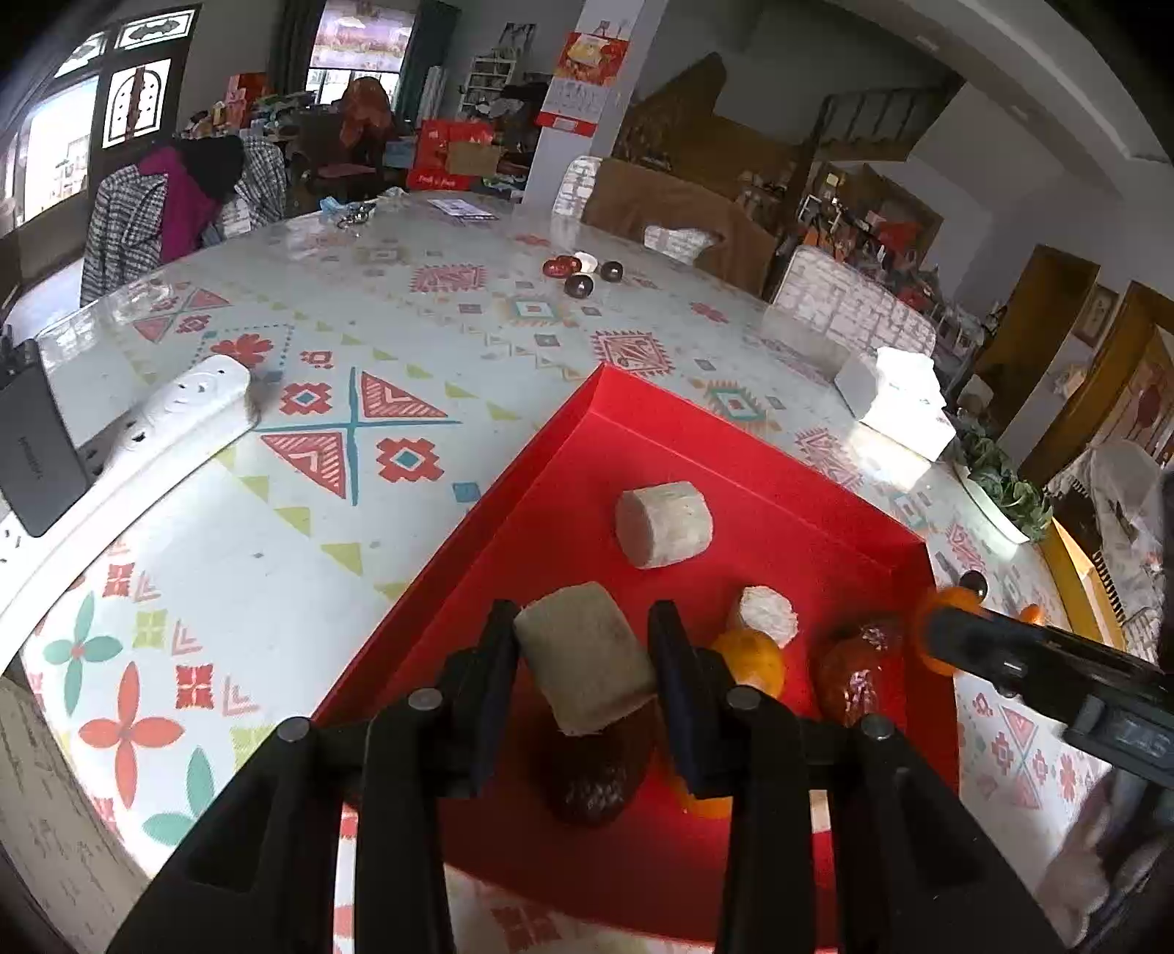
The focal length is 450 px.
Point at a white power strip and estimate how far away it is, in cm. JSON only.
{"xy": [202, 412], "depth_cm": 15.0}
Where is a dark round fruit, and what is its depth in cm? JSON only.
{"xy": [580, 286], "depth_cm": 38.9}
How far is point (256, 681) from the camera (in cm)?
11.3
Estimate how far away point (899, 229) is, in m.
2.074
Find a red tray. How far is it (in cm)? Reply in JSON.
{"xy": [789, 531], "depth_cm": 24.0}
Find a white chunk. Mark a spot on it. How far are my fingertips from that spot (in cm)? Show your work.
Where the fingertips would meet: at (584, 612), depth: about 13.1 cm
White chunk: at (662, 525), depth: about 17.4 cm
Ahead = object depth - fingertip depth = 17.4 - 13.1 = 4.3 cm
Right of the fingertips: about 3.0 cm
Down from the fingertips: about -2.3 cm
Total distance = sqrt(ahead^2 + right^2 + down^2) = sqrt(4.3^2 + 3.0^2 + (-2.3)^2) = 5.7 cm
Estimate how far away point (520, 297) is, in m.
0.368
